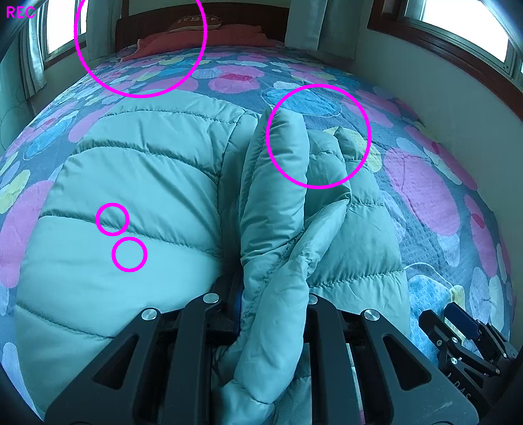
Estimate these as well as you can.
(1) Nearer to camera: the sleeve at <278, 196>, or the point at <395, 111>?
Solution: the sleeve at <278, 196>
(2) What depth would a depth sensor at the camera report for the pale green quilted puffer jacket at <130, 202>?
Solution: ~9.7 cm
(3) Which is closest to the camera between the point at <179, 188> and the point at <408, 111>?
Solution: the point at <179, 188>
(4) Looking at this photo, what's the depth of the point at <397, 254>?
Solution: ~10.8 cm
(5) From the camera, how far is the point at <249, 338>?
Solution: ~6.1 cm
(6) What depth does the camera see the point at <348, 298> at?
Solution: ~9.5 cm
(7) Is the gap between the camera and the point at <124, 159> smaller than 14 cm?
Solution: yes
